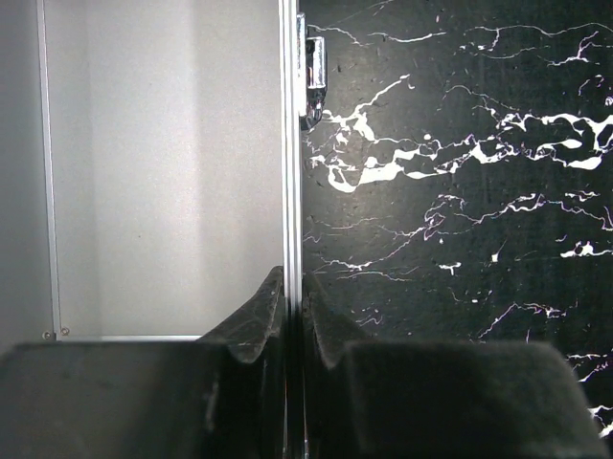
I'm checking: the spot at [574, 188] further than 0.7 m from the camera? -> no
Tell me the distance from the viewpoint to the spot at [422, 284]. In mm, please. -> Depth: 260 mm.
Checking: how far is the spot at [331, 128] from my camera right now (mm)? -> Estimated at 246 mm.
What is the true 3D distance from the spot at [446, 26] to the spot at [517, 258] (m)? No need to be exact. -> Approximately 0.17 m.
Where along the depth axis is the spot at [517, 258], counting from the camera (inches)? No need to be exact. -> Somewhere near 11 in.
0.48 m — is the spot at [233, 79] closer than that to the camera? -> yes
